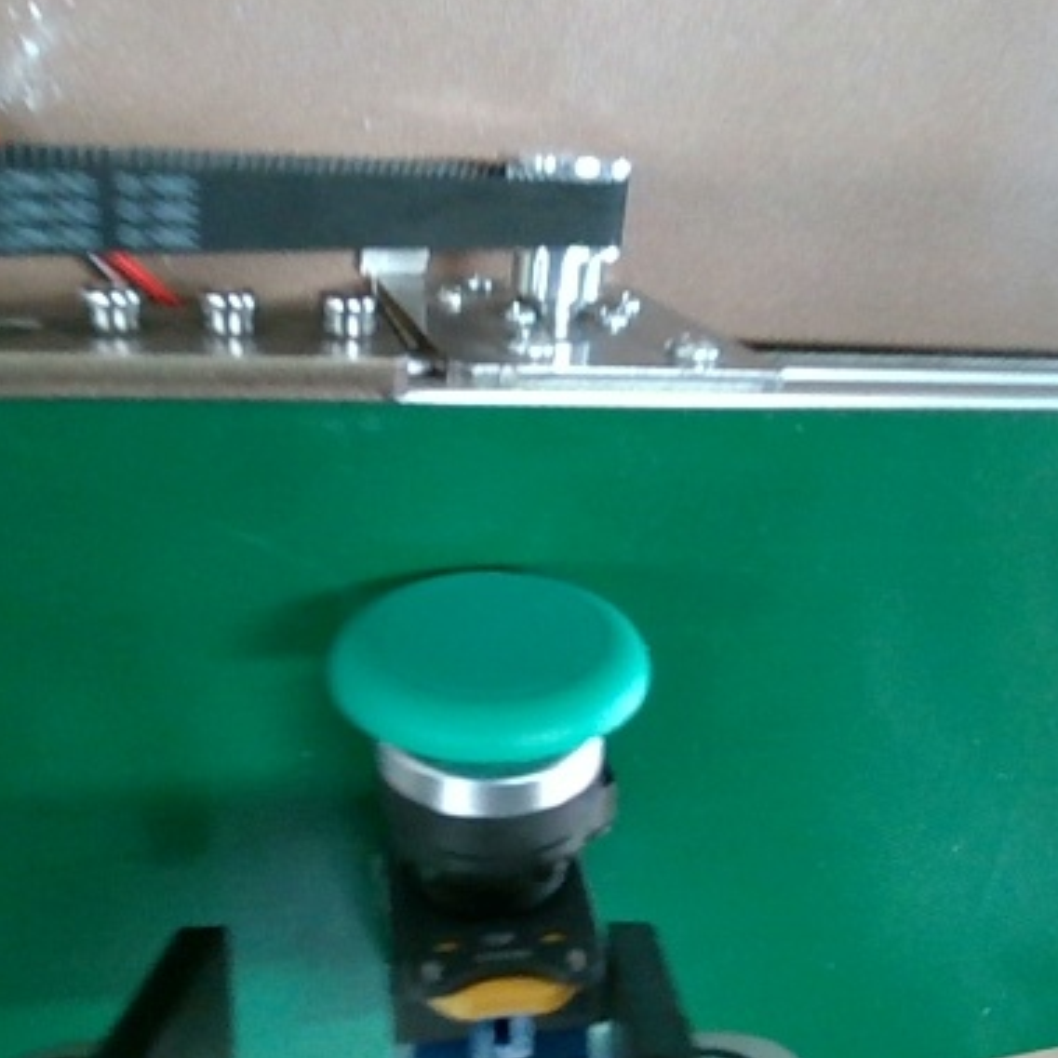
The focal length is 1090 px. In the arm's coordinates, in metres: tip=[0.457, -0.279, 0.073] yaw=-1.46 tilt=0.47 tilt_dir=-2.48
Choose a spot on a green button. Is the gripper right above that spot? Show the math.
Green button: at (467, 668)
Going straight down, the gripper lands at: (418, 979)
Offset right in the picture ≈ 0.009 m
Offset up in the picture ≈ 0.058 m
Picture right, in the arm's axes = (cos(yaw), sin(yaw)) = (cos(-1.46), sin(-1.46)) = (0.111, -0.994)
Picture up, in the arm's axes = (-sin(yaw), cos(yaw)) = (0.994, 0.111)
Move = offset right · picture right + offset up · picture up = 0.009 · (0.111, -0.994) + 0.058 · (0.994, 0.111) = (0.059, -0.003) m
New position = tip + move = (0.457, -0.279) + (0.059, -0.003) = (0.516, -0.282) m
Length of the move = √(0.059² + (-0.003)²) = 0.059 m
Lined up (within 0.02 m)? 0.059 ≥ 0.02, so no
